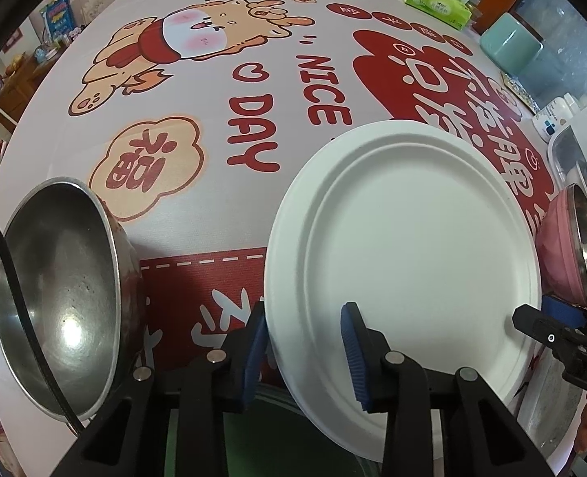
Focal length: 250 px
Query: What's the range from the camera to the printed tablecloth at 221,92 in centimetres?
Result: about 16.4 centimetres
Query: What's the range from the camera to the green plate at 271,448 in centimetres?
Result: about 10.0 centimetres
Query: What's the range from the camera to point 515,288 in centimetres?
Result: about 14.1 centimetres
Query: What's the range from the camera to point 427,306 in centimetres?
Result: about 13.0 centimetres
